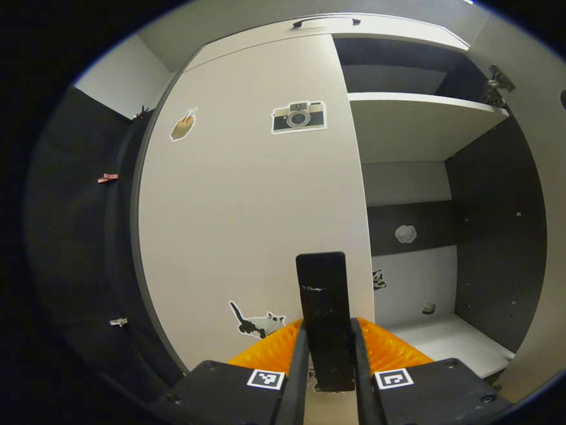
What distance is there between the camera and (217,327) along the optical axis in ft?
0.637

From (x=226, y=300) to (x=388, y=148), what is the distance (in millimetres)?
385

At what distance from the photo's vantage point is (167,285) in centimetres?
21.8

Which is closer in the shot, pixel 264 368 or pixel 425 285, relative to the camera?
pixel 264 368

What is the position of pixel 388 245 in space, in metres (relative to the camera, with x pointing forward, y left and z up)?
(0.411, -0.234, -0.083)

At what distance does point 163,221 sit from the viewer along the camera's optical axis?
0.735 ft

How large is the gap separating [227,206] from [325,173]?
0.327 feet

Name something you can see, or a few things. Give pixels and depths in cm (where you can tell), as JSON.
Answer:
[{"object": "white shelves", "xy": [421, 116], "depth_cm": 21.3}, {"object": "black handle", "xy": [356, 22]}]

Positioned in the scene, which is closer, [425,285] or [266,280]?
[266,280]

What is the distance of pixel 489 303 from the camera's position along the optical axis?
0.201 metres

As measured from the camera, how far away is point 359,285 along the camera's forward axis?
0.157 metres

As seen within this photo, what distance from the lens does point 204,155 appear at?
21.5 centimetres

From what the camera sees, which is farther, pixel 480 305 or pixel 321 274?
pixel 480 305

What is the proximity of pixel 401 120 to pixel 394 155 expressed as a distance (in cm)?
15.9

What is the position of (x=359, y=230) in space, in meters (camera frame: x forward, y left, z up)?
(0.162, -0.063, -0.017)

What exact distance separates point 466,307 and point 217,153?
58.5cm

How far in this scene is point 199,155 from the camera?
217 millimetres

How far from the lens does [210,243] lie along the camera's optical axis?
201 millimetres
